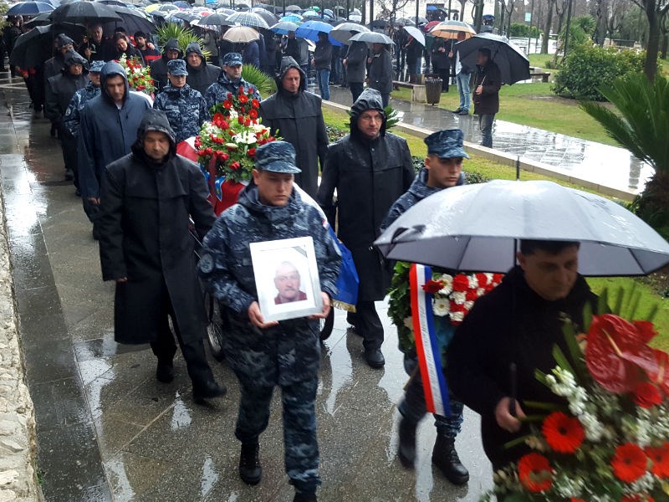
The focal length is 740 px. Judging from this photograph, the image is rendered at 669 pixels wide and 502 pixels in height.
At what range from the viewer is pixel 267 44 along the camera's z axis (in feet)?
76.8

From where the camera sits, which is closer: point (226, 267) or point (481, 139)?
point (226, 267)

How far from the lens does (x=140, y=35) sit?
16.4m

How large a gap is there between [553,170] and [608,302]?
8981 mm

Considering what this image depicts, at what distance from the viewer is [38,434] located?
15.5ft

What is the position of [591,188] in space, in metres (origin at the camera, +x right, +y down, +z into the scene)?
(3.57, -0.87, 10.23)

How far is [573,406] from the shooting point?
215cm

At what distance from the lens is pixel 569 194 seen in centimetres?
256

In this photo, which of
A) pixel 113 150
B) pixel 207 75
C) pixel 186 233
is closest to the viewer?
pixel 186 233

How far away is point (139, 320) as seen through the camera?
4.99m

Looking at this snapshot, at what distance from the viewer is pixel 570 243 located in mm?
2633

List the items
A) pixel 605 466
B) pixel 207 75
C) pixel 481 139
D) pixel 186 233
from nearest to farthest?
1. pixel 605 466
2. pixel 186 233
3. pixel 207 75
4. pixel 481 139

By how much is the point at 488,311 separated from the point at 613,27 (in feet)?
144

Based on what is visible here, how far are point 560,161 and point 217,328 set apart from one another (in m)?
8.43

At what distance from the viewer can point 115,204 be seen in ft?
15.7

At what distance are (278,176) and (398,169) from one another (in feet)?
6.90

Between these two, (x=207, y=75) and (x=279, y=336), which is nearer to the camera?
(x=279, y=336)

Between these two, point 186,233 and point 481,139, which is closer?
point 186,233

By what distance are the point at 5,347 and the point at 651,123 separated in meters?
6.32

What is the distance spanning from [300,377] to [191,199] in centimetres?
172

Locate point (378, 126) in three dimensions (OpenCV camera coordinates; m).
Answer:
(0.33, -0.92, 5.53)

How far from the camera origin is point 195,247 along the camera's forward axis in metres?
6.04

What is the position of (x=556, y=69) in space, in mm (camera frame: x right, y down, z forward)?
(8168, -6660, 27113)
